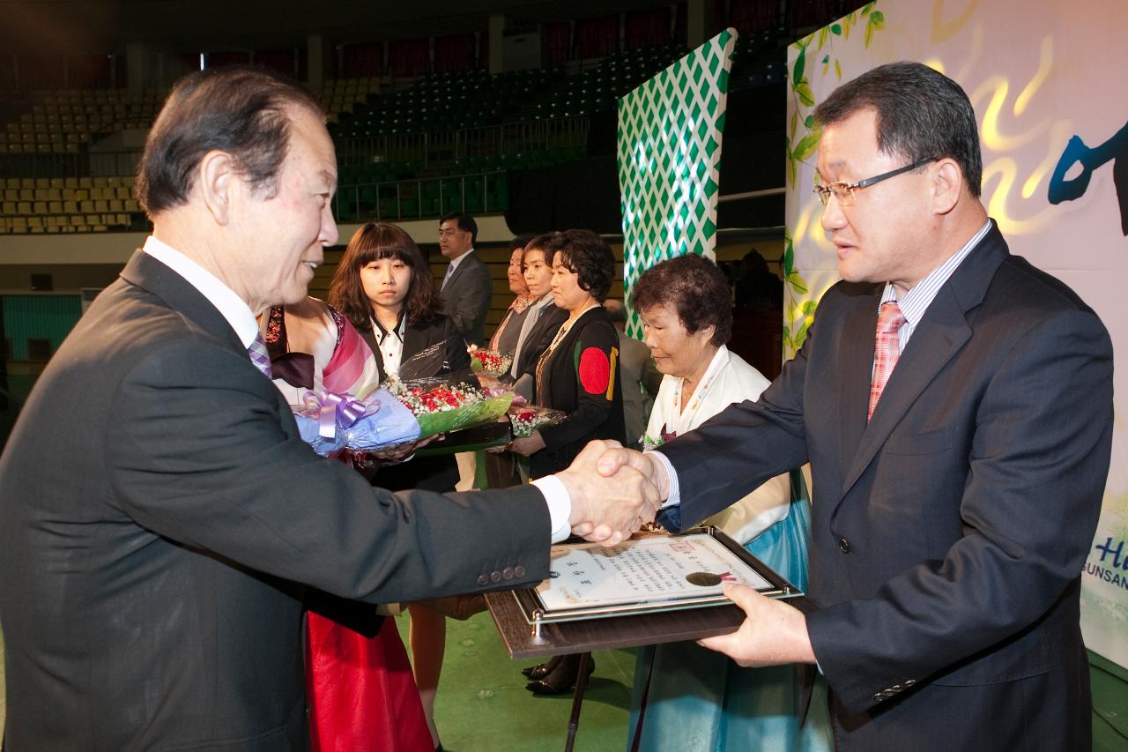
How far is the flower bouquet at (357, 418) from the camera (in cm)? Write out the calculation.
Opposite edges: (297, 425), (416, 417)
True size ≈ 25.2 cm
Apparent size = √((416 - 297)² + (425 - 417)²) = 119 px
Focal length ≈ 850 px
Depth = focal length × true size / apparent size = 850 × 25.2 / 119 = 180.0 cm
